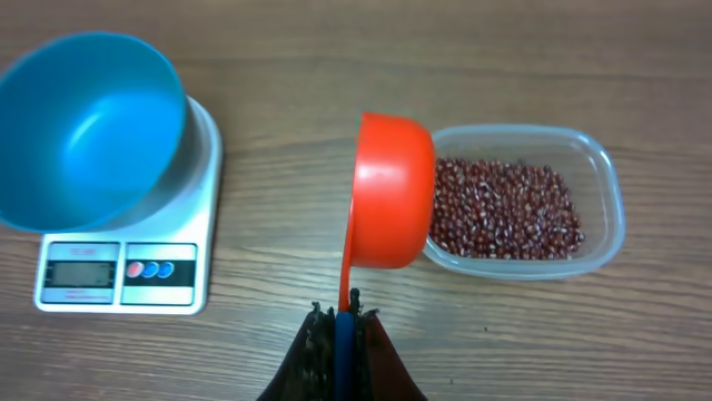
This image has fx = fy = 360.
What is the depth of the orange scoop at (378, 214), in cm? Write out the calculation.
True size ≈ 2.8 cm
Endpoints: (350, 211), (428, 221)
Size in the image = √((428 - 350)² + (221 - 211)²) = 79 px
Depth = focal length · true size / size in the image = 360 · 2.8 / 79 = 12.8 cm
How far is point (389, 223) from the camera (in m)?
0.123
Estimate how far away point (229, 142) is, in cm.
37.6
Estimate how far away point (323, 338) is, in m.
0.076
